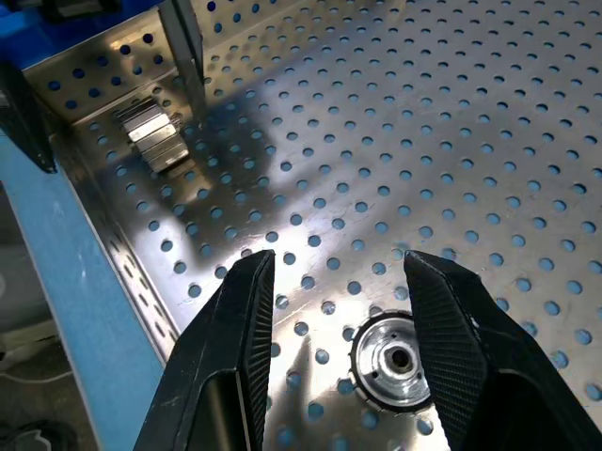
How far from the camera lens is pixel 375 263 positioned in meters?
0.17

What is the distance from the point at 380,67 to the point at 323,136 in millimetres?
63

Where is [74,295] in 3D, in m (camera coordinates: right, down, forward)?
(-0.100, 0.031, 0.165)

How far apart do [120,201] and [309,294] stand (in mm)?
115

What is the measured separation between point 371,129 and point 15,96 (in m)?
0.17

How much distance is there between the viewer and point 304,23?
247 millimetres

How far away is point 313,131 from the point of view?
0.673 ft

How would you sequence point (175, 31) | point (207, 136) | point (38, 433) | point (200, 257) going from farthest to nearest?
point (38, 433), point (207, 136), point (200, 257), point (175, 31)

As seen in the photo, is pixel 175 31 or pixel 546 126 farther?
pixel 546 126

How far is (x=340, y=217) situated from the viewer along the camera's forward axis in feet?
0.59

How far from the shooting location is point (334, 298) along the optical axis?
163 mm

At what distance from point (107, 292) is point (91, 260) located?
0.066ft

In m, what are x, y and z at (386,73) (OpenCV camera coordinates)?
(0.053, -0.093, 0.220)

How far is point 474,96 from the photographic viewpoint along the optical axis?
206 mm

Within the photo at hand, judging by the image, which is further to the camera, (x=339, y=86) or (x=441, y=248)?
(x=339, y=86)

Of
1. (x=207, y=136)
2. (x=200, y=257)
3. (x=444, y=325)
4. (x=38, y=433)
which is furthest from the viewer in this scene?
(x=38, y=433)

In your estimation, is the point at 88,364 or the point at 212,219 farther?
the point at 212,219

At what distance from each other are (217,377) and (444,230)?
140mm

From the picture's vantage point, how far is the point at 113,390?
0.474 feet

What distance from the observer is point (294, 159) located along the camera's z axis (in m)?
0.20

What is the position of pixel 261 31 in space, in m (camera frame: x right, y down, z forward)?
(-0.025, -0.134, 0.249)

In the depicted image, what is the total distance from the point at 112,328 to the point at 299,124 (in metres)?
0.14

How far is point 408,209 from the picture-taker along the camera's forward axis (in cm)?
18.0
